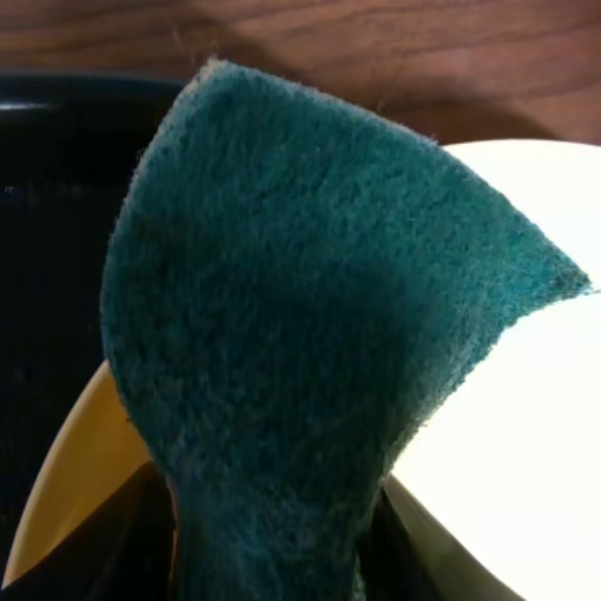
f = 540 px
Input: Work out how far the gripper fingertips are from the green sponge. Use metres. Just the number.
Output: 0.049
